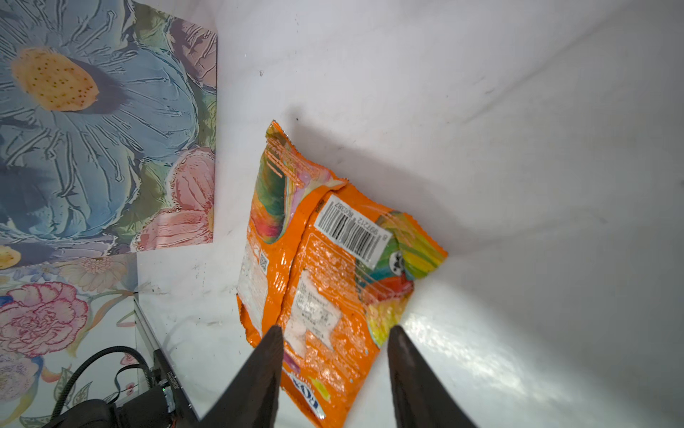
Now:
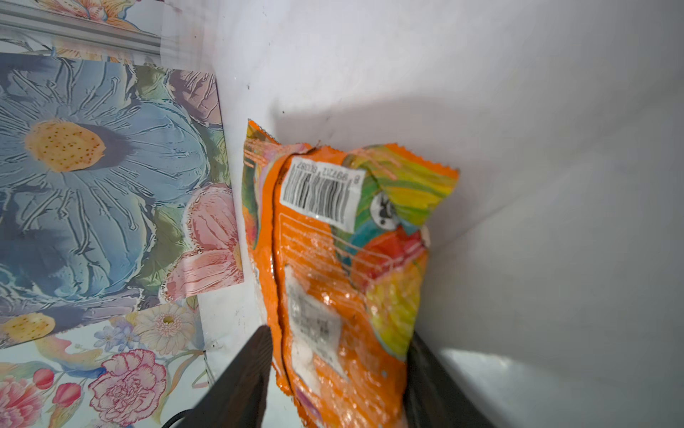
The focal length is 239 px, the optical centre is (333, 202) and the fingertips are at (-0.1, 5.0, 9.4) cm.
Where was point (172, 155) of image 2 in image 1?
[165, 112]
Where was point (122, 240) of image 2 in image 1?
[106, 189]
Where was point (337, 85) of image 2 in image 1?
[355, 129]
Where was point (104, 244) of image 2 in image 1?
[88, 190]
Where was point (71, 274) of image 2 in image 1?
[50, 214]
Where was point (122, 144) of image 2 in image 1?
[116, 92]
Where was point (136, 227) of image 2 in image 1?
[122, 178]
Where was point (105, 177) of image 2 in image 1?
[97, 124]
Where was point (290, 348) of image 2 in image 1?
[285, 323]
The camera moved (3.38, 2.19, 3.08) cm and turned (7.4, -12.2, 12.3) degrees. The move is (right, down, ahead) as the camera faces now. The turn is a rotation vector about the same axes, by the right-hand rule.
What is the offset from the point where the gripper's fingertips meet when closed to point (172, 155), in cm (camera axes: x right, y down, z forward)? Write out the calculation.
Match in image 1: (165, 112)
Lens distortion: small
With the camera's turn undone = (165, 112) rotated by (-7.4, 12.2, -12.3) degrees = (226, 181)
Parallax in x = 226 - 172 = 54 px
Pixels from centre = 226 - 333 = -107 px
Depth = (focal length * move right - pixels from centre * move ahead) / parallax = (239 * 3.38 - (-107) * 3.08) / 54 = (807.82 - (-329.56)) / 54 = 1137.38 / 54 = 21.1 cm
Right of the camera ≈ -14.2 cm
Down from the camera ≈ -3.9 cm
From the fingertips = (right, down, depth) - fingertips = (-14.2, -3.9, 21.1) - (-0.1, 5.0, 9.4) = (-14.1, -8.9, 11.7) cm
If I closed now, would that point be between the fingertips? no
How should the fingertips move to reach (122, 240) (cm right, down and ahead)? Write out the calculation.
Match in image 1: (106, 189)
Lens distortion: small
With the camera's turn undone = (106, 189) rotated by (-7.4, 12.2, -12.3) degrees = (190, 256)
Parallax in x = 190 - 122 = 68 px
Pixels from centre = 190 - 333 = -143 px
Depth = (focal length * move right - pixels from centre * move ahead) / parallax = (239 * 3.38 - (-143) * 3.08) / 68 = (807.82 - (-440.44)) / 68 = 1248.26 / 68 = 18.4 cm
Right of the camera = (x - centre x) * depth / focal length = (122 - 333) * 18.4 / 239 = -16.2 cm
Down from the camera = (y - centre y) * depth / focal length = (240 - 202) * 18.4 / 239 = 2.9 cm
From the fingertips = (right, down, depth) - fingertips = (-16.2, 2.9, 18.4) - (-0.1, 5.0, 9.4) = (-16.1, -2.1, 9.0) cm
If I closed now, would that point be between the fingertips? no
